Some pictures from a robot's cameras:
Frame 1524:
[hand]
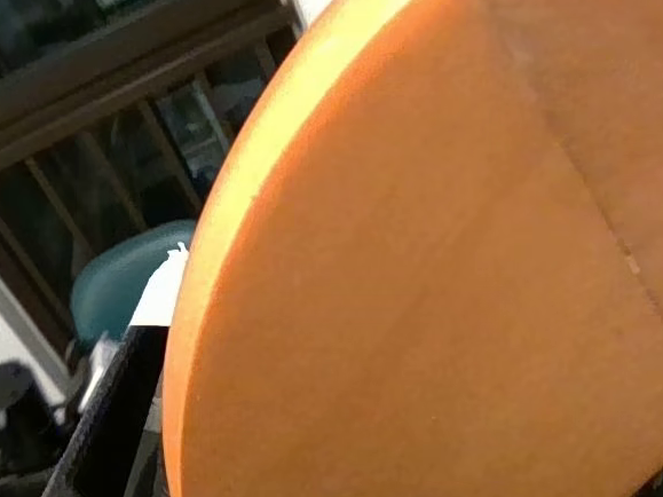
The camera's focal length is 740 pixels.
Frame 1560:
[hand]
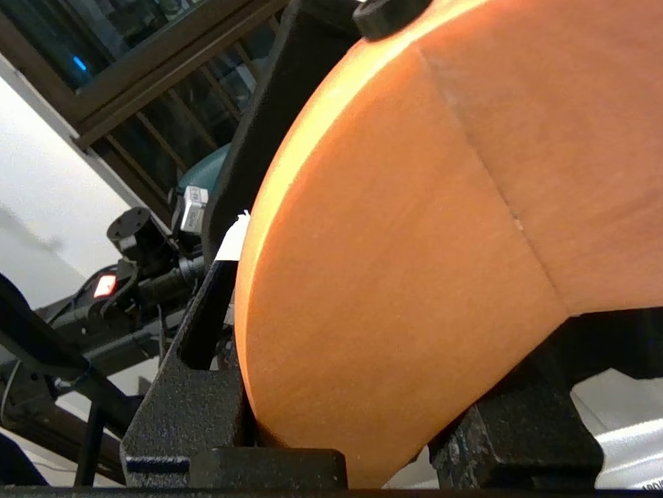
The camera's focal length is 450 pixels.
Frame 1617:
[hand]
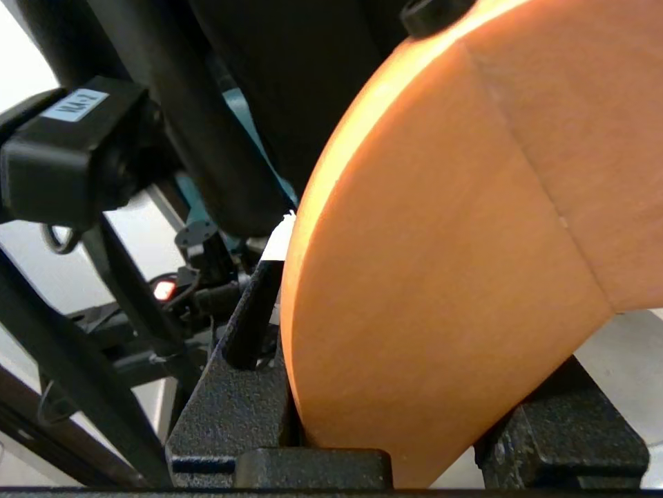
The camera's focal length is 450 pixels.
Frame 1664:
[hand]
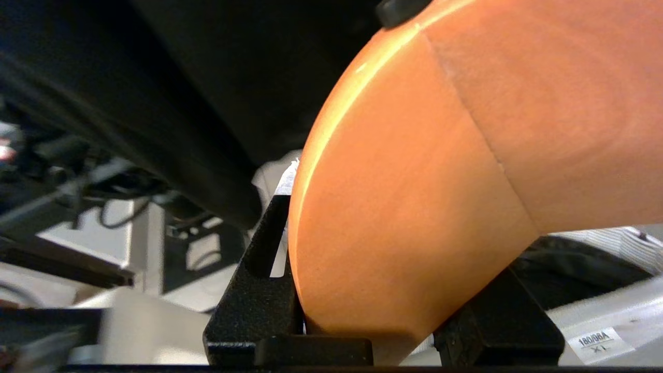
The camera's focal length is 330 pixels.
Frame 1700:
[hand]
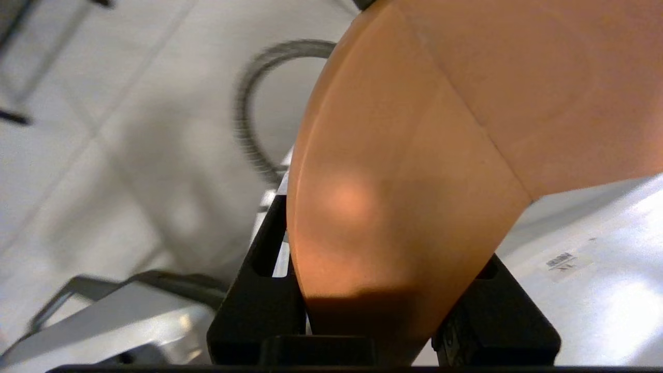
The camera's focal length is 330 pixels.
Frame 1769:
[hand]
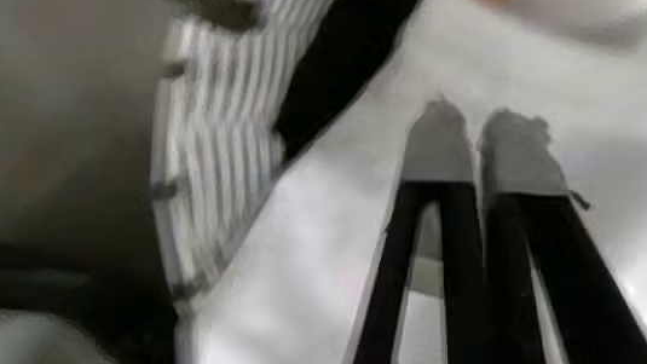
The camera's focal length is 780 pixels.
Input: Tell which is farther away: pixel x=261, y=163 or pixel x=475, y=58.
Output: pixel x=261, y=163
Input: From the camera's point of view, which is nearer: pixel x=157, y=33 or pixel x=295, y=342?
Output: pixel x=295, y=342
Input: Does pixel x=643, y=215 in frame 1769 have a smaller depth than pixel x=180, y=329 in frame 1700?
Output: yep
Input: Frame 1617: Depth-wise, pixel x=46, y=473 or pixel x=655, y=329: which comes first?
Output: pixel x=655, y=329
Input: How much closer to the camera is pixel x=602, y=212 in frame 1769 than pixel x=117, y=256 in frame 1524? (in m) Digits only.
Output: 1.20
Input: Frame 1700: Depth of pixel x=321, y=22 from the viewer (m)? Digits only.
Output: 0.64
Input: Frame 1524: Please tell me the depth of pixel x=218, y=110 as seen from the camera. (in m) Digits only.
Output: 1.50
